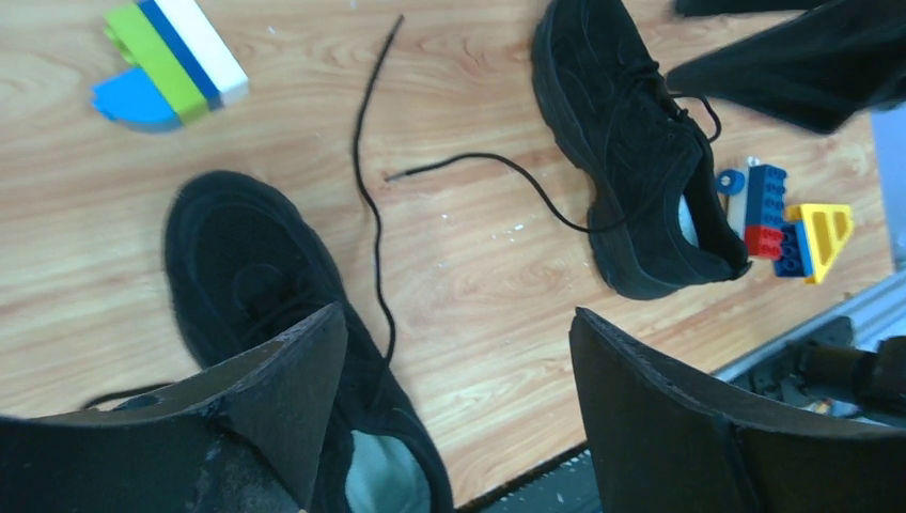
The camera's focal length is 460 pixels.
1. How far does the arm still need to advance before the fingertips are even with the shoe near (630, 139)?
8.7 in.
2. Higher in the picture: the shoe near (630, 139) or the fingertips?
The shoe near (630, 139).
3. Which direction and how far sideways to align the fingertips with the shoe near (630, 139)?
5.3 in right.
